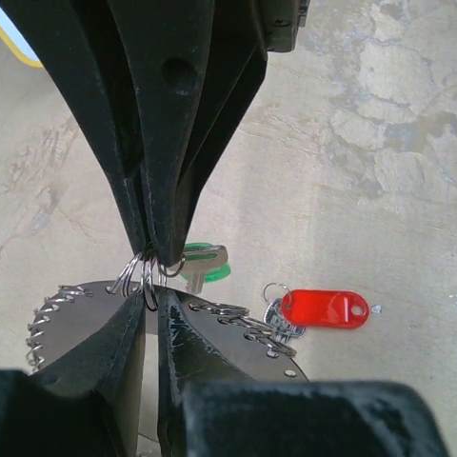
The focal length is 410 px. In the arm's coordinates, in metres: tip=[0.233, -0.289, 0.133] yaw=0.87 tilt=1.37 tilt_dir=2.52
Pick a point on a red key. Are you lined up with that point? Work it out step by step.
Red key: pixel (312, 308)
Going straight down, the gripper lands at: (227, 368)
Offset right in the picture ≈ 0.054 m
Offset up in the picture ≈ 0.030 m
Picture right, in the arm's axes = (cos(yaw), sin(yaw)) = (cos(0.87), sin(0.87)) = (0.645, 0.764)
Picture up, in the arm's axes = (-sin(yaw), cos(yaw)) = (-0.764, 0.645)
Move = offset right · picture right + offset up · picture up = 0.054 · (0.645, 0.764) + 0.030 · (-0.764, 0.645) = (0.012, 0.061) m
Goal = tip + move = (0.233, -0.289) + (0.012, 0.061) = (0.245, -0.228) m
Distance to move = √(0.012² + 0.061²) = 0.062 m
Lined up (within 0.02 m)? 0.062 ≥ 0.02, so no
